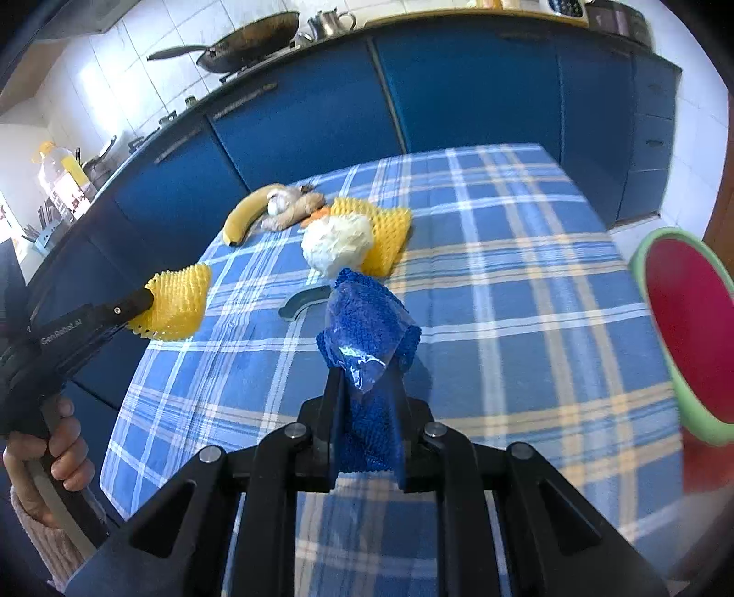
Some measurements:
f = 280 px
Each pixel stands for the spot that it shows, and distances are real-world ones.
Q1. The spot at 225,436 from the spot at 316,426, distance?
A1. Approx. 0.163 m

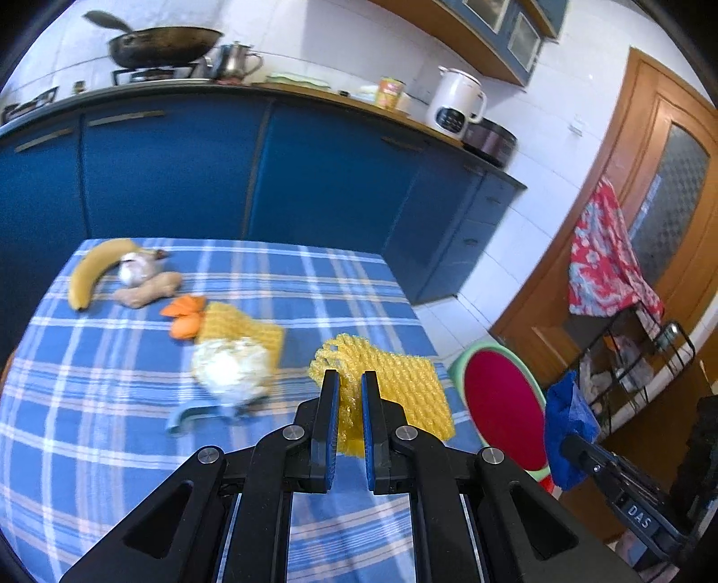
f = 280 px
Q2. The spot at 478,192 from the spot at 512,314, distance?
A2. Approx. 0.698 m

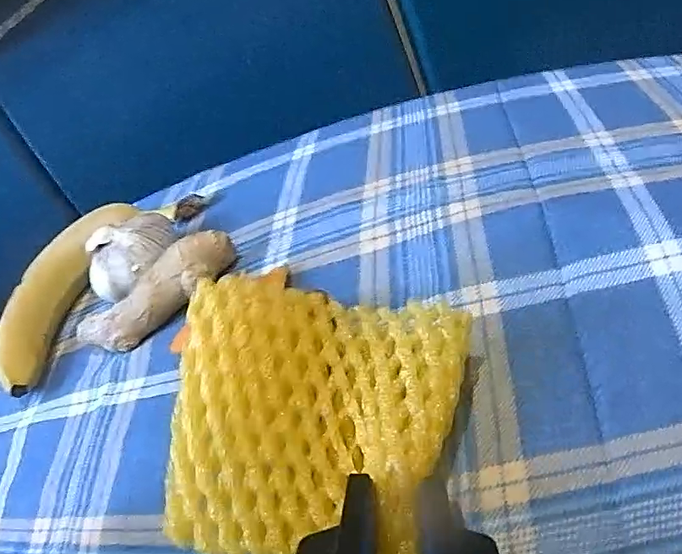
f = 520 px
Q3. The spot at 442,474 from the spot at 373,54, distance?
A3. Approx. 0.438 m

